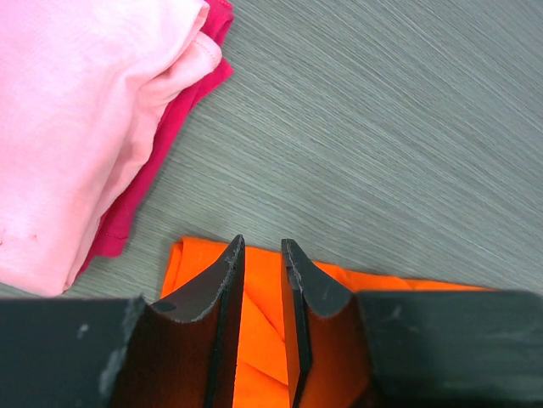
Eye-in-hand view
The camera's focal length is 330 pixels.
Prompt: To centre the magenta cloth located at (x=114, y=231) in a zoomed-in view, which direction should the image itself be dragged, left or right?
Response: Right

Prompt: Splitting the image down the middle and listing items per half, on which half's list, left or right, does the pink t-shirt located at (x=93, y=70) not appear?
Response: Right

